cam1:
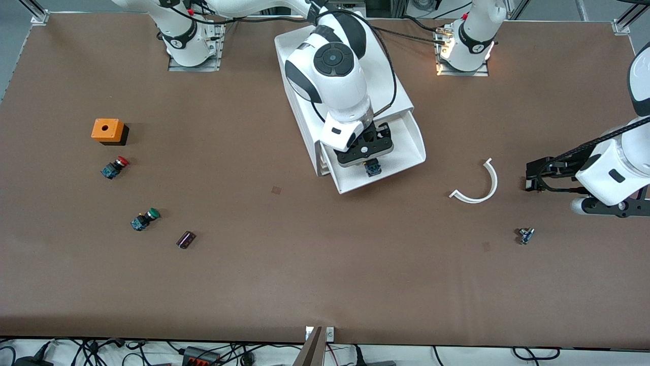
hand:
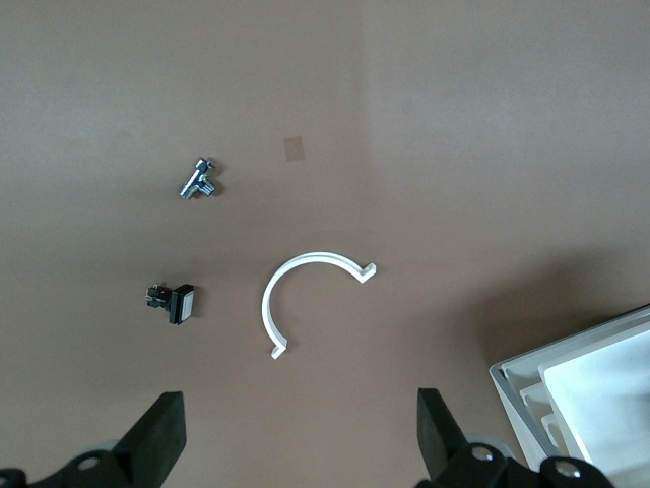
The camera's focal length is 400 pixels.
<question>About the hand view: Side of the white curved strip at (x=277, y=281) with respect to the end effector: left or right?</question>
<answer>left</answer>
